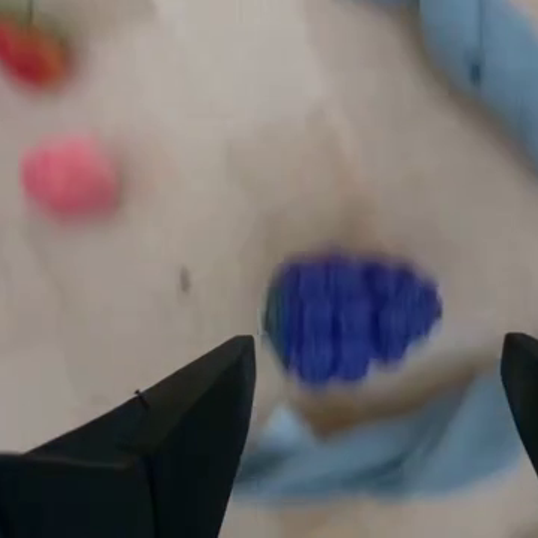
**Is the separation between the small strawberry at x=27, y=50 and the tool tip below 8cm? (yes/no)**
No

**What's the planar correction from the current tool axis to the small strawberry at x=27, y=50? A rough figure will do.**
Move 0.11m left and 0.07m up.

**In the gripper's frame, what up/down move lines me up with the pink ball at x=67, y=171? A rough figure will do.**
Move 0.03m up.

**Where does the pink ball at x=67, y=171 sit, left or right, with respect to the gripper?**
Should be left.

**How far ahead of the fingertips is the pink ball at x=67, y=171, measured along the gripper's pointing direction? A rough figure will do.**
Approximately 0.06m.

